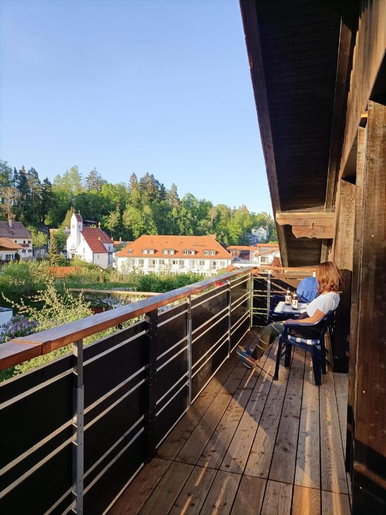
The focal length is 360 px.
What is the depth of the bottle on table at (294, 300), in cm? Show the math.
Edges: (294, 291), (294, 309)
Actual span: about 23.3 cm
Apparent span = 309 - 291 = 18 px
Distance from the camera = focal length * actual span / apparent span = 360 * 23.3 / 18 = 466.0 cm
